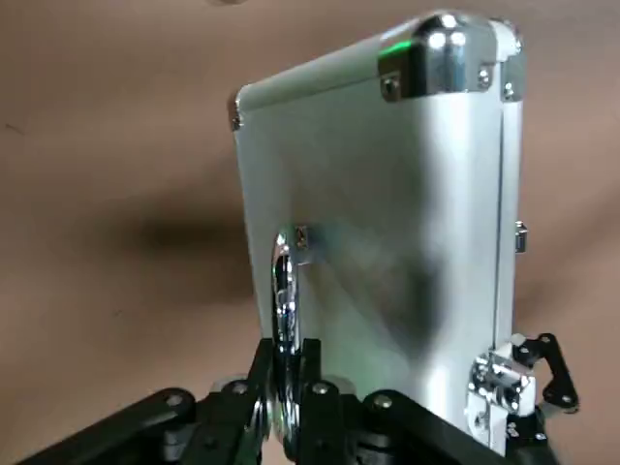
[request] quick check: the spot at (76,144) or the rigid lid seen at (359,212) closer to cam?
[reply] The rigid lid seen at (359,212)
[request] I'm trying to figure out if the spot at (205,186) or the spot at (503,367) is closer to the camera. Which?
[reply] The spot at (503,367)
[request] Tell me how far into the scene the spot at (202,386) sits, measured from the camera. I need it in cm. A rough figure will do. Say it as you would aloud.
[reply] Forty-three centimetres
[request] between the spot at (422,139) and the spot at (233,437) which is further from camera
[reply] The spot at (422,139)
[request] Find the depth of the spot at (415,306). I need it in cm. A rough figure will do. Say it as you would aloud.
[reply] Thirteen centimetres
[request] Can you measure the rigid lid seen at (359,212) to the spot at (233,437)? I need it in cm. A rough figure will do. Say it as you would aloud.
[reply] Nine centimetres
